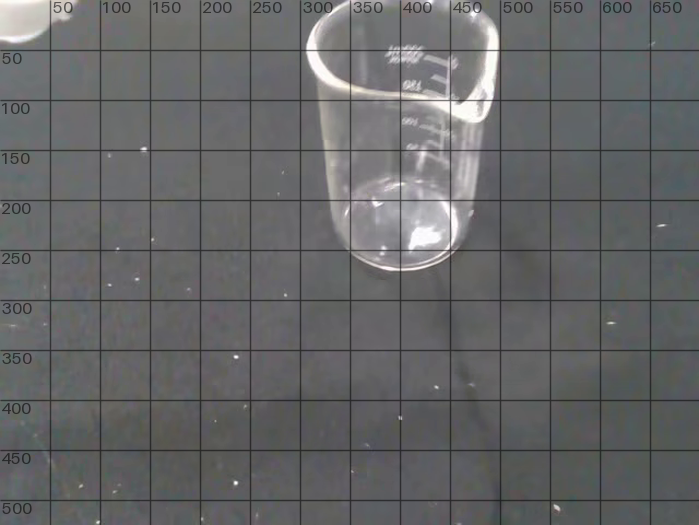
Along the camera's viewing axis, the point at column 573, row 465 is 23.8 cm out.
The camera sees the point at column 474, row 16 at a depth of 25.4 cm.
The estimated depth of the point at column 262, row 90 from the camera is 37.7 cm.
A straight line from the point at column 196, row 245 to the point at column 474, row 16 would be 15.5 cm long.
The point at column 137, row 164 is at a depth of 34.2 cm.
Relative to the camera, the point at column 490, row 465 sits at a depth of 23.9 cm.
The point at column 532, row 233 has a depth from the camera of 30.6 cm.
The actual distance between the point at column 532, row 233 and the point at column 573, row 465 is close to 10.9 cm.
